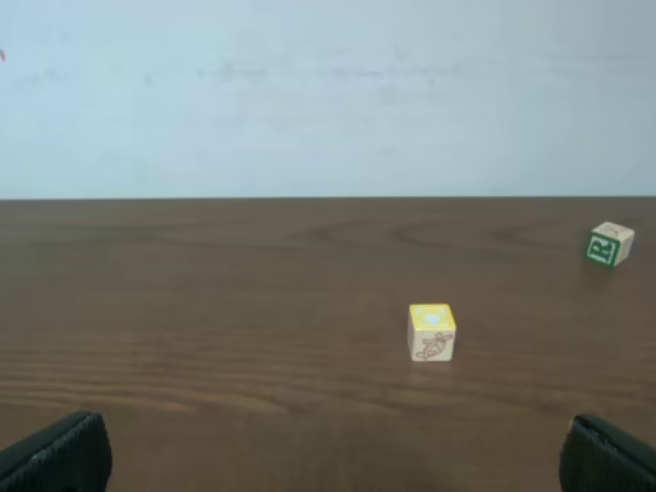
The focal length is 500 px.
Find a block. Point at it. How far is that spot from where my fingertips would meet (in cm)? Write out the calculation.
Where the fingertips would meet: pixel (326, 439), depth ≈ 9.5 cm
Block: pixel (429, 316), depth ≈ 35.5 cm
Ahead = object depth - fingertip depth = 35.5 - 9.5 = 26.0 cm
Right of the fingertips ≈ 7.1 cm
Down from the fingertips ≈ 0.3 cm
Distance = sqrt(ahead^2 + right^2 + down^2) = sqrt(26.0^2 + 7.1^2 + 0.3^2) = 27.0 cm
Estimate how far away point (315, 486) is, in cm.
27.4
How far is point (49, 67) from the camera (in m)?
0.576
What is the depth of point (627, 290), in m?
0.433
